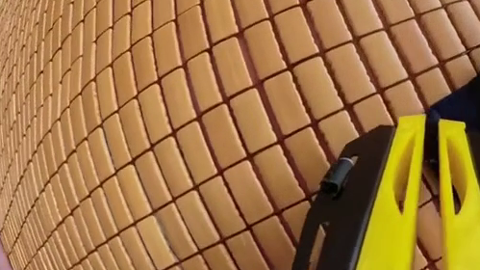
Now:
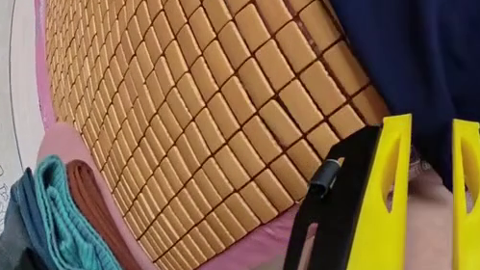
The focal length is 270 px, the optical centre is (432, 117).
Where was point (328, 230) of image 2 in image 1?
on the gripper
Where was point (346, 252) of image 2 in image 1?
on the gripper
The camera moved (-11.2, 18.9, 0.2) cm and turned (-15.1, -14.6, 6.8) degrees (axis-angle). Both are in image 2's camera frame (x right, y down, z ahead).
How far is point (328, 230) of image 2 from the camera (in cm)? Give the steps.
Match in image 1: it moves with the camera, so can't triangulate
Depth by eye ≈ 7.1 cm
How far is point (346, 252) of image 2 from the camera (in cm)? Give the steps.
Match in image 1: it moves with the camera, so can't triangulate
Depth by eye ≈ 6.5 cm
